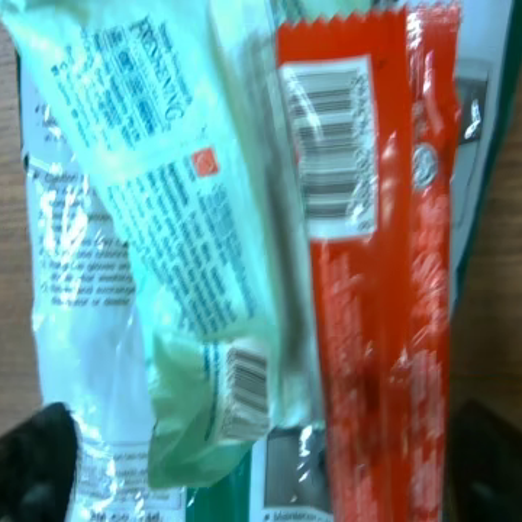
Report fingertip-to-red-and-white packet range. Tell me briefly. Answer: 2.8 inches away.
